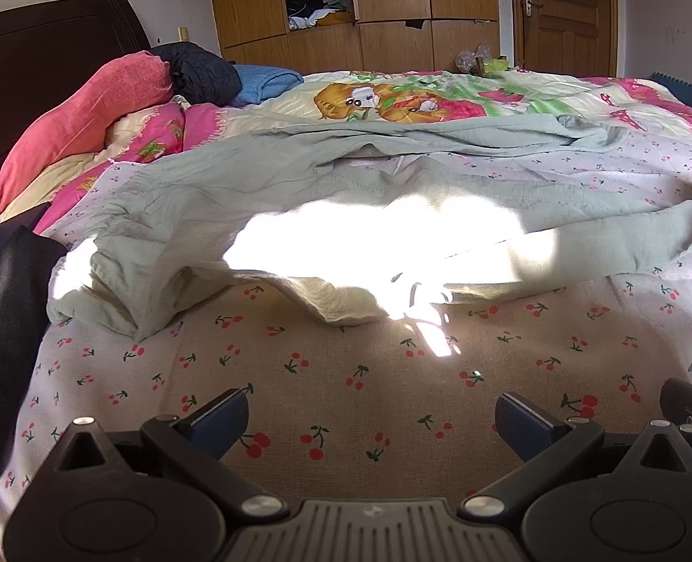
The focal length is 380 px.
Tell me the distance between the point at (175, 161) and the bed at (369, 390).
Answer:
About 482 mm.
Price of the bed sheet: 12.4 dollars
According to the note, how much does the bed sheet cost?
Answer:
The bed sheet costs 12.4 dollars.
Quick sanity check: the bed at (369, 390) more than 260 mm out from the camera?
Answer:
No
Measure the straight-line distance from the point at (79, 480) to the point at (125, 439).
Answer:
Roughly 25 mm.
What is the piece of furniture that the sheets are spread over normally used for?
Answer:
Sleeping or resting
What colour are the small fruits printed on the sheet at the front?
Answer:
The small fruits printed on the sheet are red.
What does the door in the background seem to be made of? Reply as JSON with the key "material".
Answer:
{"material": "wood"}
